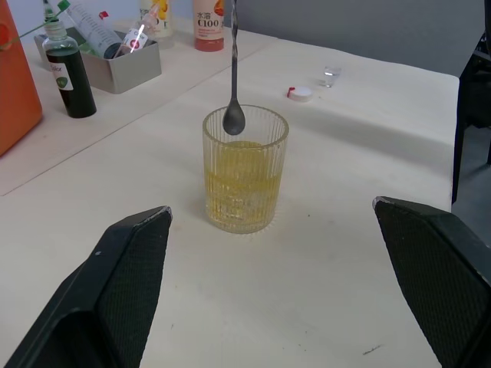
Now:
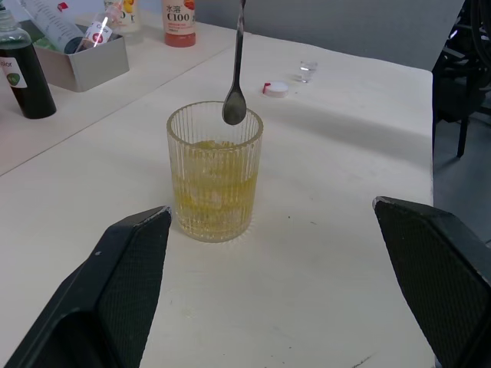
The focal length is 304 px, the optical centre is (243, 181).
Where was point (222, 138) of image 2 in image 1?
[251, 138]
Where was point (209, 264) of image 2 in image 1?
[234, 254]
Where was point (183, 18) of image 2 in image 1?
[213, 23]
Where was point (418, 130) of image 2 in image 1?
[440, 138]
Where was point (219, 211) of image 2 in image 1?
[245, 206]
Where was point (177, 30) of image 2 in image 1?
[207, 35]
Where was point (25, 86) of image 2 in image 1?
[72, 88]
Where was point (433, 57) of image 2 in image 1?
[462, 63]
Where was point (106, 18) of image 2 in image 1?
[142, 25]
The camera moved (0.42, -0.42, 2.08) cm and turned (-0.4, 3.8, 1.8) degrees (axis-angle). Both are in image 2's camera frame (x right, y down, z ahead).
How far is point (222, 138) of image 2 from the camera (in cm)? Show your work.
Same point in image 1: (251, 138)
Lens distortion: small
Corrected for the turn = (251, 138) rotated by (0.4, -3.8, -1.8) degrees = (229, 136)
Shift in x = 229 - 222 = 7 px, too small to triangulate
Estimated depth ≈ 25.7 cm
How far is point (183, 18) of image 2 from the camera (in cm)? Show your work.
Same point in image 1: (213, 23)
Lens distortion: small
Corrected for the turn = (213, 23) rotated by (0.4, -3.8, -1.8) degrees = (187, 20)
Shift in x = 187 - 183 = 4 px, too small to triangulate
Estimated depth ≈ 56.5 cm
